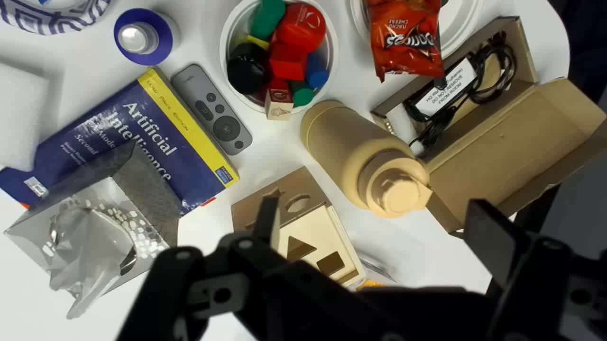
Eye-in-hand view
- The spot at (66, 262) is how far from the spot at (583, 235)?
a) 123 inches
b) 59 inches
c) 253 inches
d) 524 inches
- b
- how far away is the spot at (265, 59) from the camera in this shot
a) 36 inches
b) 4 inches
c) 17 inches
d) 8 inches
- c
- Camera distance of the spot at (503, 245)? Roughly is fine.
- 5 inches
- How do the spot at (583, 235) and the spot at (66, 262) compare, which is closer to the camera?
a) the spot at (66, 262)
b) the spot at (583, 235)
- a
